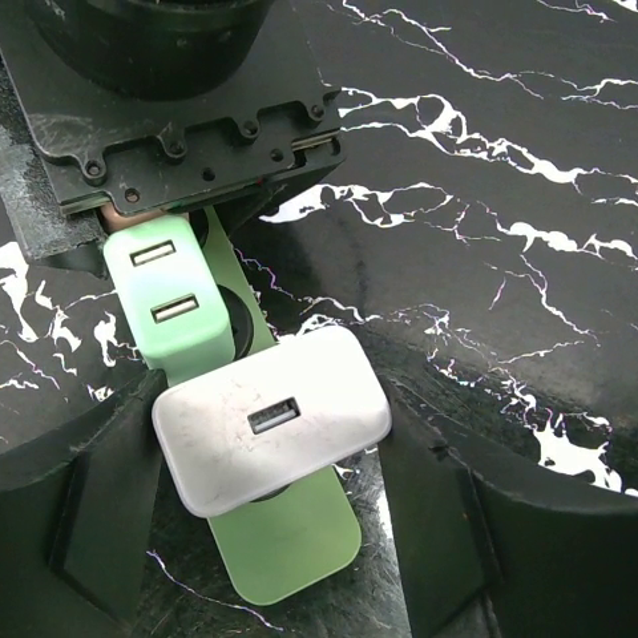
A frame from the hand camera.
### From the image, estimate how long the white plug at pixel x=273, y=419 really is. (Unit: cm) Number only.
5.5

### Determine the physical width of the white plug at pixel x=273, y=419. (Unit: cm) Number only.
3.2

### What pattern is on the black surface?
White marble-like veins

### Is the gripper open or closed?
The gripper is partly open, with its fingers on either side of the white USB charger.

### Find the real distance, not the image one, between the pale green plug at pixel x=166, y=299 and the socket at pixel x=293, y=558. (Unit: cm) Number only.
11.4

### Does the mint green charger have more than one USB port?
Yes, it has two.

